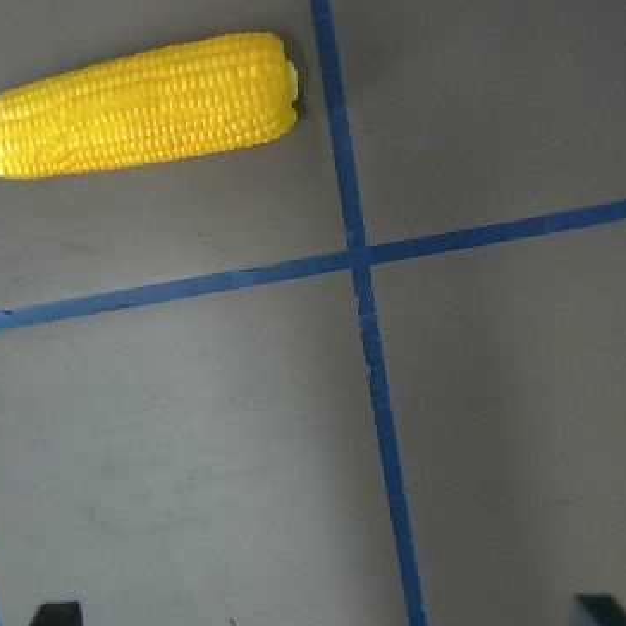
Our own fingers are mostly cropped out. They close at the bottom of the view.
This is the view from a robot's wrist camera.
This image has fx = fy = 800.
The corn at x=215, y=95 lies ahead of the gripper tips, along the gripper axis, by 0.21m.
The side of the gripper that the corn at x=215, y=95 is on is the left.
